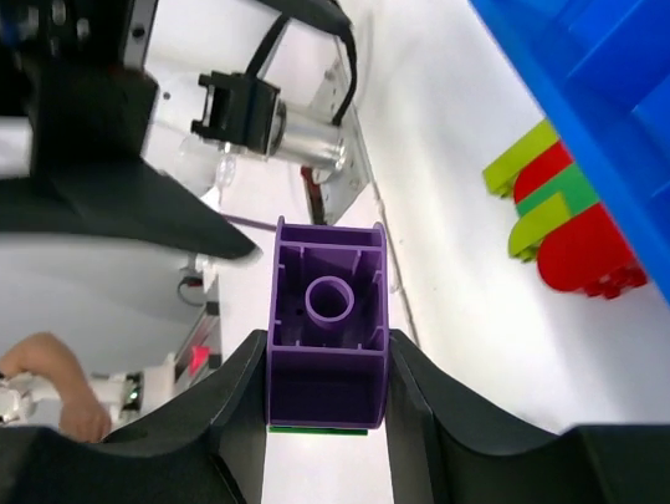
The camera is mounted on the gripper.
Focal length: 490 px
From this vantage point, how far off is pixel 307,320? 139 millimetres
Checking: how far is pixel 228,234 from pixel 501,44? 181 millimetres
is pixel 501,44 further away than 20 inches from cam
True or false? false
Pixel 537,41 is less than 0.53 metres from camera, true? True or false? true
